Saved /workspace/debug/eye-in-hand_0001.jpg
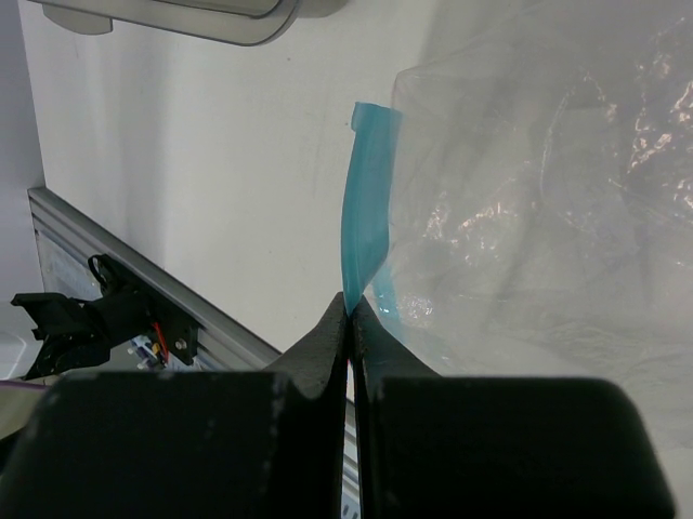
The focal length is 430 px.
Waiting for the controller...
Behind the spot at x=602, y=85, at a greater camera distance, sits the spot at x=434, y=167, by 6.1 cm.
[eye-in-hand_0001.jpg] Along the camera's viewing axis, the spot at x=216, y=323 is 47.2 cm out.
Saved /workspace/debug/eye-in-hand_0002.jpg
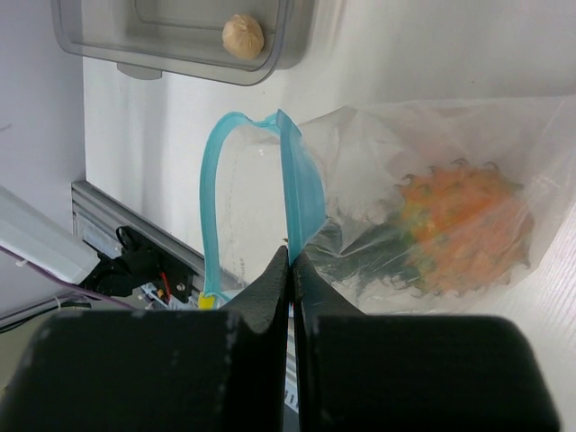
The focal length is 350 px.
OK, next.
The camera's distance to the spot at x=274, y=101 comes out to 43.0 cm.
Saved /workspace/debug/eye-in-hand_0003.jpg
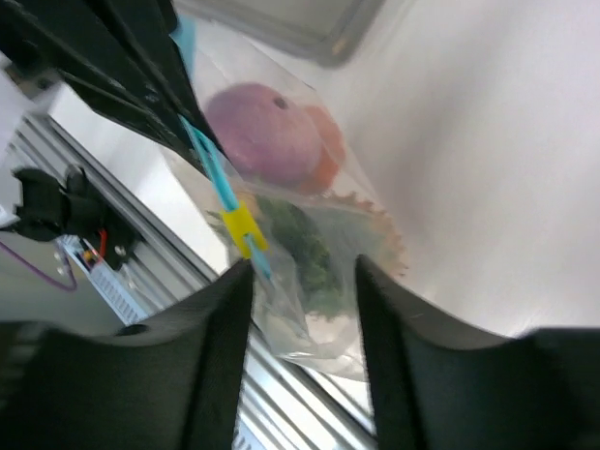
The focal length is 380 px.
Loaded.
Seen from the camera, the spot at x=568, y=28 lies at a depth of 36.2 cm.
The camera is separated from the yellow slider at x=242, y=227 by 15.3 cm.
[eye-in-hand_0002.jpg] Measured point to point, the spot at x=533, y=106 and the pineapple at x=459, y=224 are 11.4 cm apart.
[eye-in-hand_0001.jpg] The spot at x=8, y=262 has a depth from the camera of 68.2 cm.
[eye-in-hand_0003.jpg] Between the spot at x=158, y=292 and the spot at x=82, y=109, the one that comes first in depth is the spot at x=158, y=292.
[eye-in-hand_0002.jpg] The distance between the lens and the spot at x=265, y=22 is 41.5 cm.
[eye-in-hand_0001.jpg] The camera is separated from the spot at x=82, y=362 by 45.8 cm.
